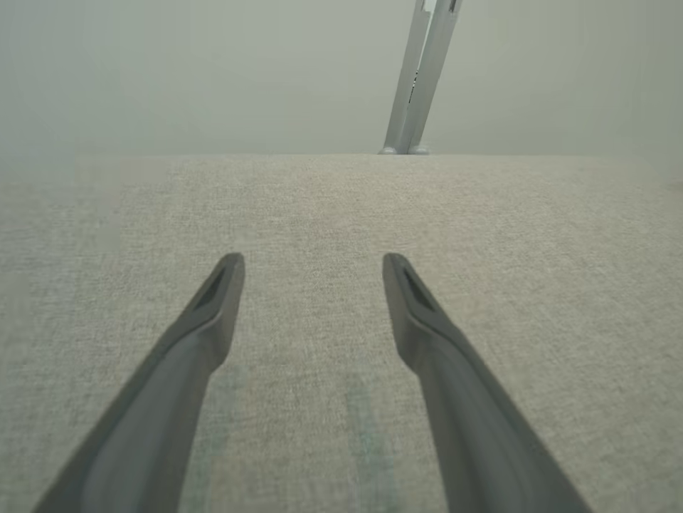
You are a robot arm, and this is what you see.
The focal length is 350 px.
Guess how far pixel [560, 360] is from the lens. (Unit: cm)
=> approx. 15.6 cm
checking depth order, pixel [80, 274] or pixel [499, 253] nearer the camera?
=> pixel [80, 274]
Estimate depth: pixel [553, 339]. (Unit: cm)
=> approx. 16.5 cm
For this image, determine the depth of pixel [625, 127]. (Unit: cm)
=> approx. 78.0 cm
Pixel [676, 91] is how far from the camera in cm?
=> approx. 75.1 cm
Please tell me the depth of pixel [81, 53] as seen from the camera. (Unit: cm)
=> approx. 42.3 cm
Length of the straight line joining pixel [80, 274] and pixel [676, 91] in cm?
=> approx. 108.3 cm
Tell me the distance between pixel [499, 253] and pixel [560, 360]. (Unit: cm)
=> approx. 7.1 cm
